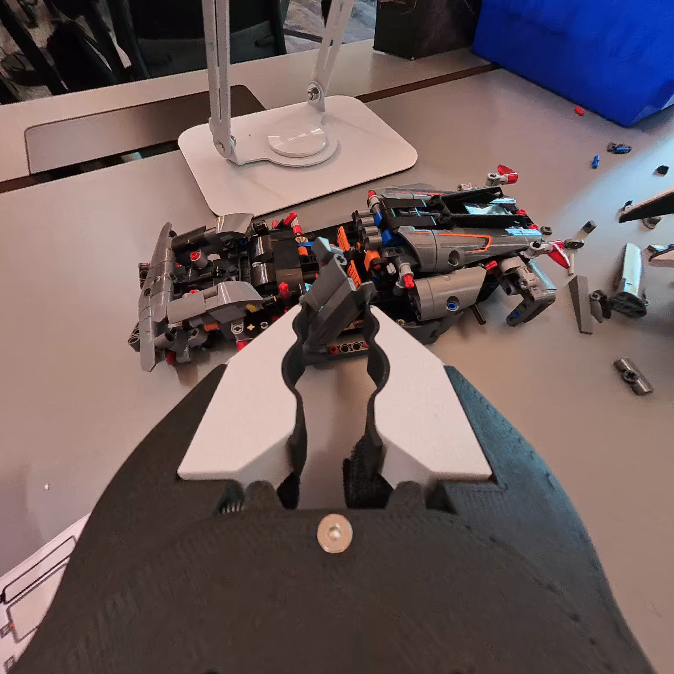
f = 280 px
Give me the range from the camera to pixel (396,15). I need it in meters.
0.401 m
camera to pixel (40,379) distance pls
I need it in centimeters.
18.0 cm
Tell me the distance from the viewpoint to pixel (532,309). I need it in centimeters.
18.8 cm
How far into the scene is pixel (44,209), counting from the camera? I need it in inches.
10.0 in
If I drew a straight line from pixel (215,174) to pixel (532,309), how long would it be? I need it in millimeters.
301 mm
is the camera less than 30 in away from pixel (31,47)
No
